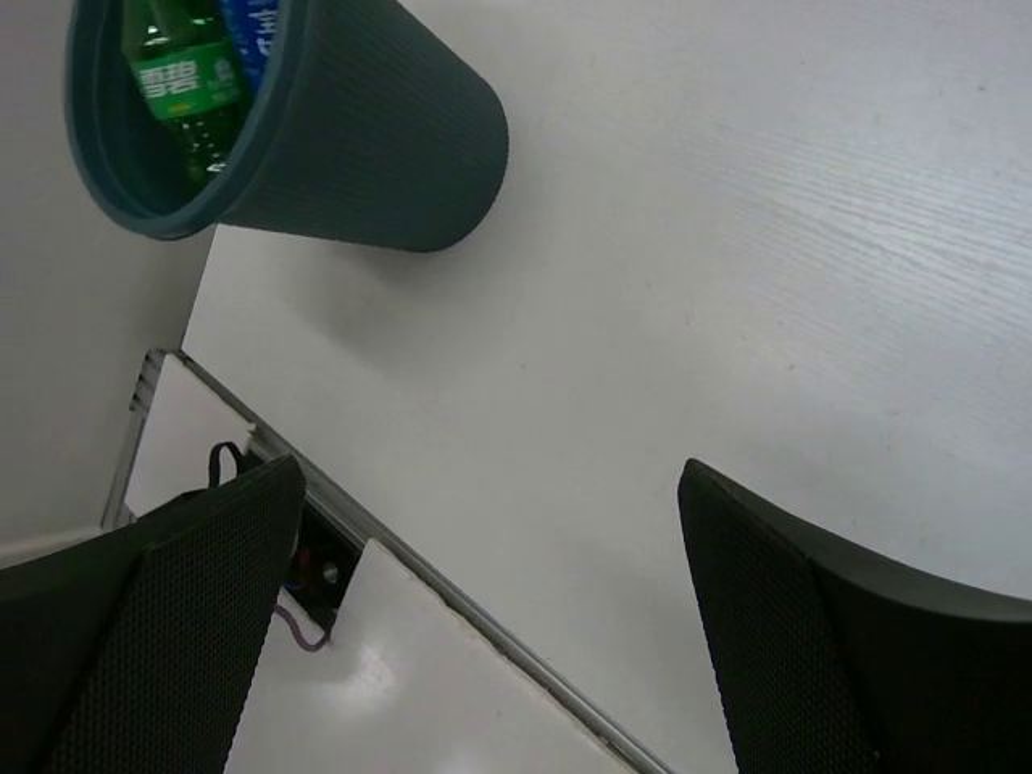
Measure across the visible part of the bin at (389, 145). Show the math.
Physical size ≈ 30.7 cm
Edges: (68, 125), (507, 125)
Size in the image = 507 - 68 = 439 px
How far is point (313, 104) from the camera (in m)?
0.326
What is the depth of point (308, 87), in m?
0.318
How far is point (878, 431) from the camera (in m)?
0.389
